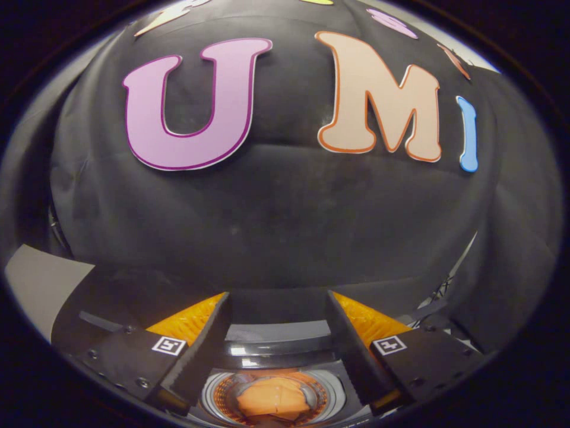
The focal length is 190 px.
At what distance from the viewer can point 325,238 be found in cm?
38.6

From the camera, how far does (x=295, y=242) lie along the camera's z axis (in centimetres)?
38.6

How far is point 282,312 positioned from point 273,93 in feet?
1.902

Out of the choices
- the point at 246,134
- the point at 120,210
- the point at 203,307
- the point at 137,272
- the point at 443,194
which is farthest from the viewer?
the point at 137,272

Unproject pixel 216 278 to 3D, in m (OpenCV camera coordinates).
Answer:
(-0.164, 0.175, 0.420)

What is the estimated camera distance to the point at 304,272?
16.72 inches

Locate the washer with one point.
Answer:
(279, 348)

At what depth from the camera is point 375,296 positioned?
49.2cm

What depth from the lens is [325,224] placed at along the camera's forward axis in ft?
1.222

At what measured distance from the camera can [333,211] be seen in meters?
0.359

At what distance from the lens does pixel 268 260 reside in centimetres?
40.3

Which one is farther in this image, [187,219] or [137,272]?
[137,272]

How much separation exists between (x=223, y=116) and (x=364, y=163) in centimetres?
25.7

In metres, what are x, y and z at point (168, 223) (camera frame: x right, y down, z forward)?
(-0.242, 0.019, 0.354)

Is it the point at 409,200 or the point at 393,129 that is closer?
the point at 393,129

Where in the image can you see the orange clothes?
(274,399)

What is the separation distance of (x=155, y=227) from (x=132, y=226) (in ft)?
0.249

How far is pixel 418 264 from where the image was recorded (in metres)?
0.459

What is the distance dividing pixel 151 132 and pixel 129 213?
0.706 feet
